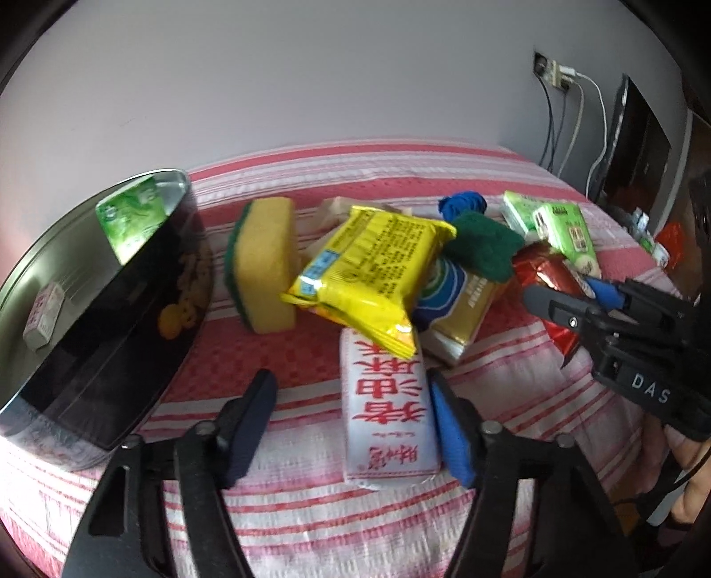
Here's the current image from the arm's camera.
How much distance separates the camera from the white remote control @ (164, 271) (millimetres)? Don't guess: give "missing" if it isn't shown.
missing
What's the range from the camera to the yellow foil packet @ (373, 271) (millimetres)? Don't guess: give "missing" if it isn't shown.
118mm.
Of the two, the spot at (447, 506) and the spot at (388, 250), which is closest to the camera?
The spot at (447, 506).
